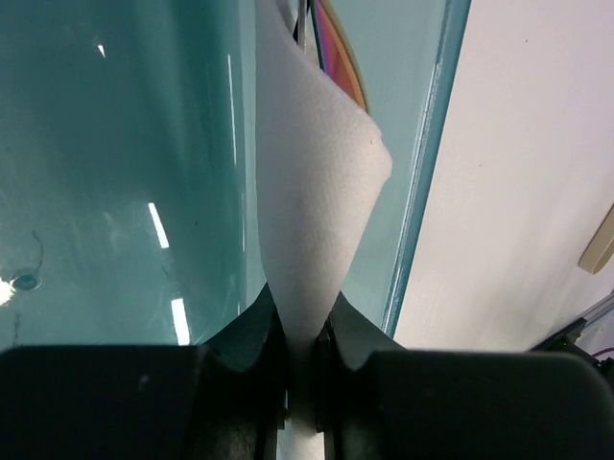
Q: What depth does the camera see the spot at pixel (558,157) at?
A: Approximately 35.3 cm.
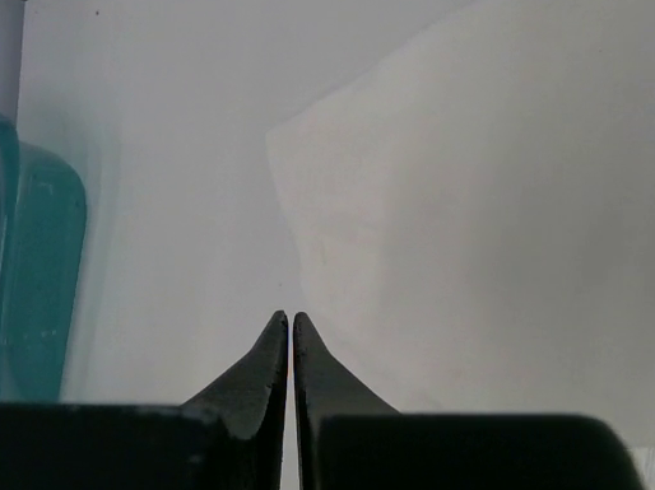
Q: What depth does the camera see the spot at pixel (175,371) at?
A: Approximately 38.1 cm.
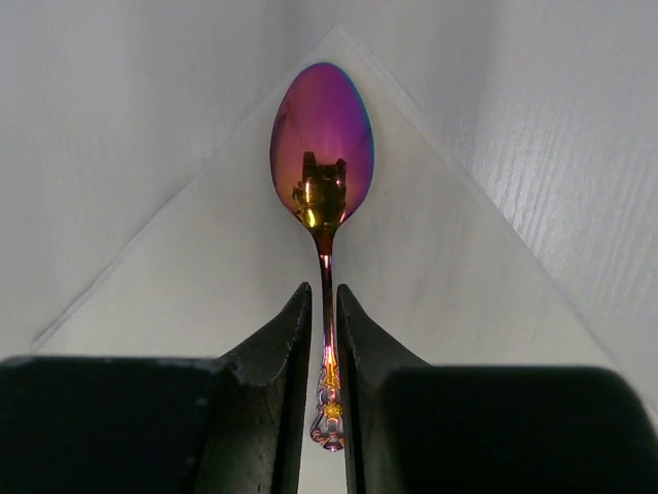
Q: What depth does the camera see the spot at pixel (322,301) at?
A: Approximately 15.3 cm.
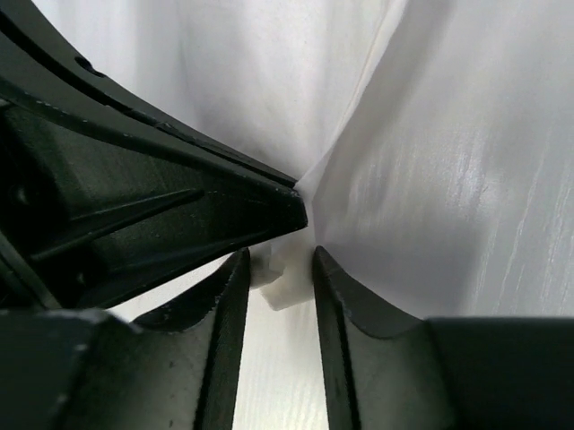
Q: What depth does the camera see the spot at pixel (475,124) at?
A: Approximately 11.3 cm.
